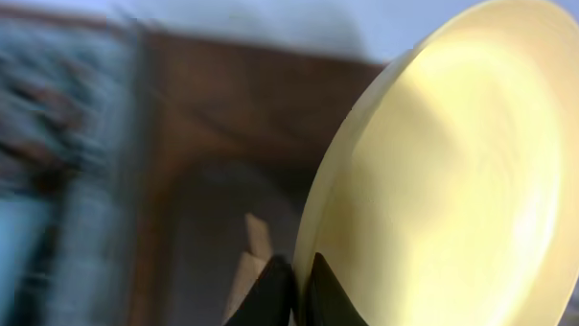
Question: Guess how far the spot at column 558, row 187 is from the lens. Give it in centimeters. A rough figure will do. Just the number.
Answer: 15

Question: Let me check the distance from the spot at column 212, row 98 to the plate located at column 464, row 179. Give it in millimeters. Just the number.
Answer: 275

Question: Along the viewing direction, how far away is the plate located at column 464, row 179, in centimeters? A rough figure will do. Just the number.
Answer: 13

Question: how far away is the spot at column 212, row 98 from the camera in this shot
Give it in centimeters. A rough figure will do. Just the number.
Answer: 34

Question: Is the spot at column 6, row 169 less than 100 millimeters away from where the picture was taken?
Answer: Nope

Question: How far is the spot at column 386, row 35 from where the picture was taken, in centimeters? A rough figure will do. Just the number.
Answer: 39

